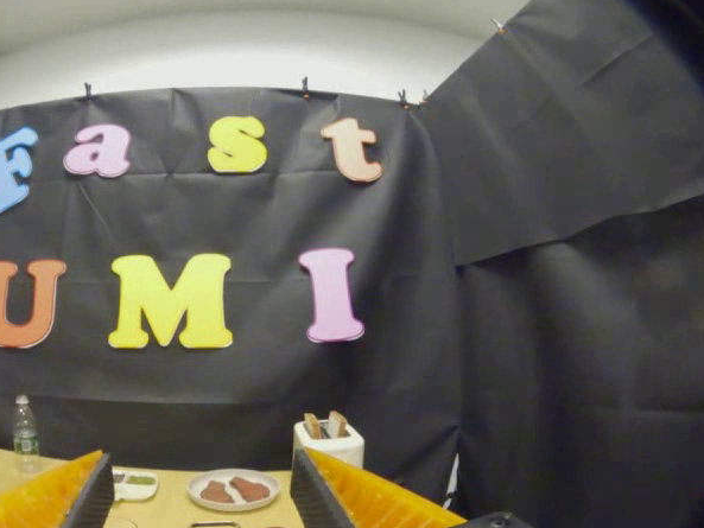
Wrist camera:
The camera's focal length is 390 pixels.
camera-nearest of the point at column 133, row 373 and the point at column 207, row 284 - The point at column 133, row 373.
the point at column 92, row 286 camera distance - 90.4 centimeters.
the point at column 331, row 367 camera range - 104.9 centimeters.
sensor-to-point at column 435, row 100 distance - 143.6 centimeters.
